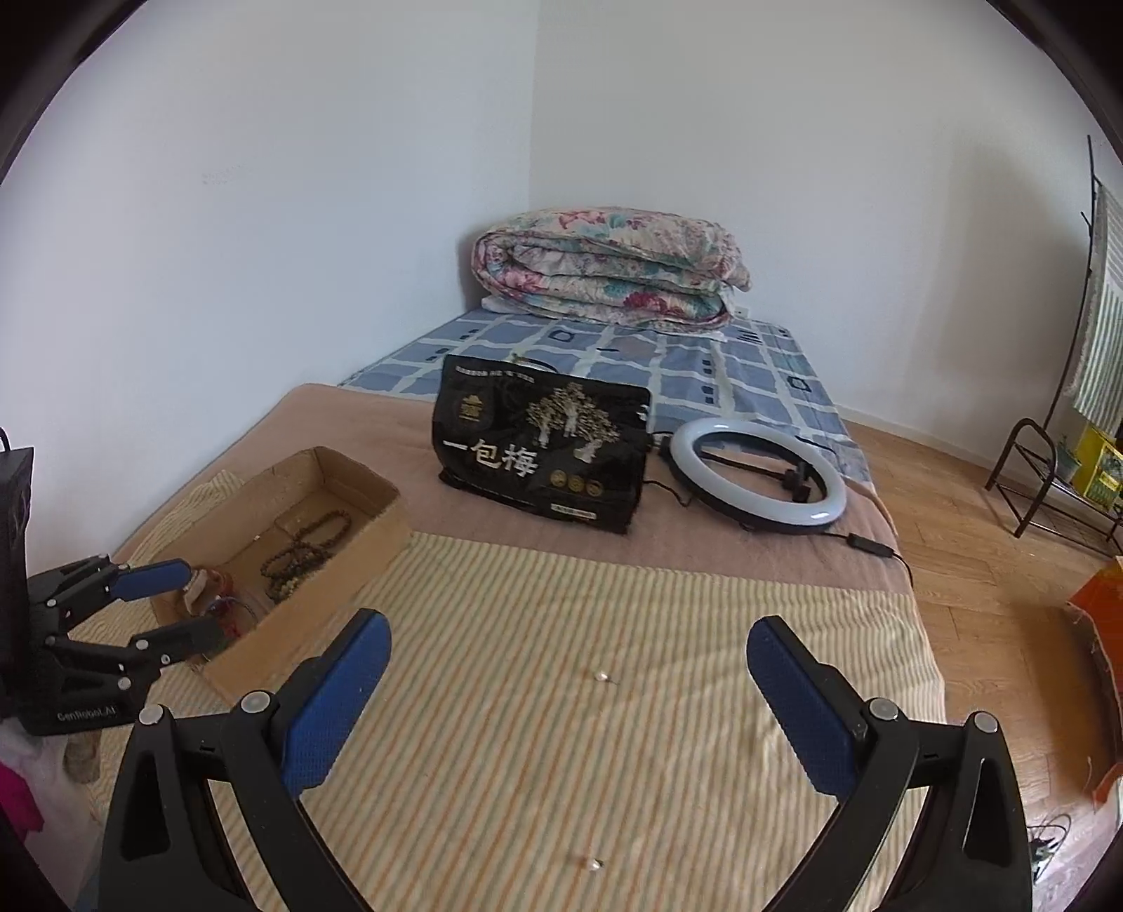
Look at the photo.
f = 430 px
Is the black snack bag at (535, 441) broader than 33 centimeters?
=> nope
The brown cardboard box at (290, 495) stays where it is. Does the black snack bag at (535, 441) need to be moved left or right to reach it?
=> left
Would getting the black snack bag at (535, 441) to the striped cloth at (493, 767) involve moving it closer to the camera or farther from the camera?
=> closer
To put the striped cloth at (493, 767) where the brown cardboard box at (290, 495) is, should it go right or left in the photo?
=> left
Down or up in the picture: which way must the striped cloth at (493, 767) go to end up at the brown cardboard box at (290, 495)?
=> up
